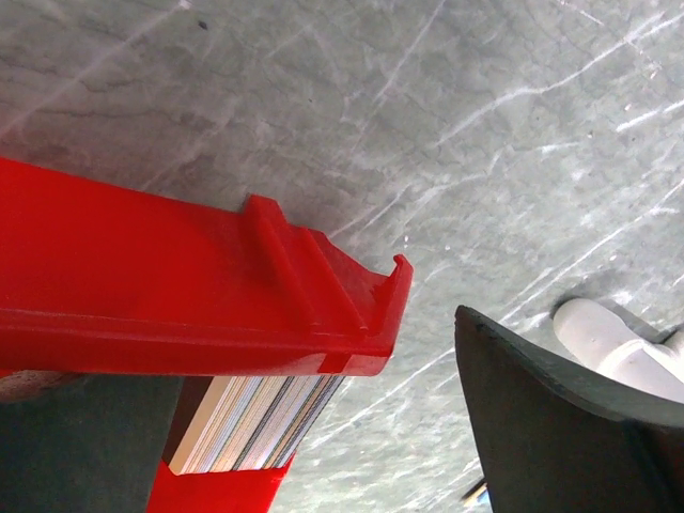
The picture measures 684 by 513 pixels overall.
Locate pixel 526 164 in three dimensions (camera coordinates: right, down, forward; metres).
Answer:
(0.084, -0.042, 0.210)

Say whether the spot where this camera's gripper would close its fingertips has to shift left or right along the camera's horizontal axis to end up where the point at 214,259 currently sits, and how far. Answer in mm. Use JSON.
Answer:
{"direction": "left", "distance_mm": 30}

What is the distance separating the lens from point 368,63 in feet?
0.503

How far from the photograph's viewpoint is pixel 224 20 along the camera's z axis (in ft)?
0.426

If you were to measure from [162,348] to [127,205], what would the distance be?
0.065 metres

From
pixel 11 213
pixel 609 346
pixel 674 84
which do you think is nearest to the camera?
pixel 11 213

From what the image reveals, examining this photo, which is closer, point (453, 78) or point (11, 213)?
point (11, 213)

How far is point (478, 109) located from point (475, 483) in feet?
1.304

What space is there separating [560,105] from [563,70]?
0.052 ft

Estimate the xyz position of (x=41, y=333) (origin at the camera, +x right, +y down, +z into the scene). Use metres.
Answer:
(-0.051, 0.013, 0.077)

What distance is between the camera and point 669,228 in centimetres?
29.4

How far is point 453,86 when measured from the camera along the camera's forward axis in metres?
0.171

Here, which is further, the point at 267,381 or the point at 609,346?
the point at 609,346

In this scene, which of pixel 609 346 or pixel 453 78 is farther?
pixel 609 346

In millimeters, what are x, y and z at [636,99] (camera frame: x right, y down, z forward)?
(136, -72, 212)

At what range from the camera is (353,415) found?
0.286 metres

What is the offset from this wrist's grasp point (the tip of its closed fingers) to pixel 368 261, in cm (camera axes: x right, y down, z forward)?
(1.8, -1.6, 6.0)

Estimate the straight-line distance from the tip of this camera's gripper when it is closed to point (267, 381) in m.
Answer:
0.029

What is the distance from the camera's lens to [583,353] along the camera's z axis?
27.7 cm

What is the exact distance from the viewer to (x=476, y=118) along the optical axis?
18.4 centimetres

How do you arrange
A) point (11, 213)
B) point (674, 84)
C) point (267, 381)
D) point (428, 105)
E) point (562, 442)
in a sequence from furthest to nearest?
1. point (674, 84)
2. point (428, 105)
3. point (267, 381)
4. point (11, 213)
5. point (562, 442)

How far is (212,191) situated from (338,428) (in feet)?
0.613

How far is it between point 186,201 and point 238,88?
43mm

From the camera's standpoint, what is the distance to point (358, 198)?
0.185 meters

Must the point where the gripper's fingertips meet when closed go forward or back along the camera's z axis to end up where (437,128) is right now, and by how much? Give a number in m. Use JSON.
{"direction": "forward", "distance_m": 0.031}

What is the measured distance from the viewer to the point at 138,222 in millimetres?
133
